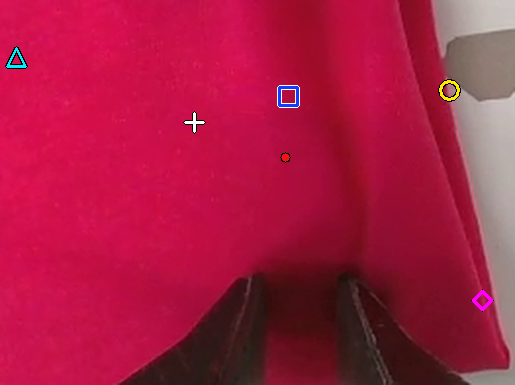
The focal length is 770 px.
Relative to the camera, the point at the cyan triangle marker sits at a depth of 0.15 metres.
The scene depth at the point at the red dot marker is 0.14 metres.
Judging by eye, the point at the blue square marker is 0.13 metres from the camera.
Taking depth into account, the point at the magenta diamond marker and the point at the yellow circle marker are 0.04 metres apart.
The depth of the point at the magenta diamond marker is 0.14 metres.
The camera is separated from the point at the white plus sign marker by 0.14 metres.
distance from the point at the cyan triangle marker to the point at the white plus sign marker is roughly 0.04 metres
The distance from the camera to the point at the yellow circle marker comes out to 0.13 metres.
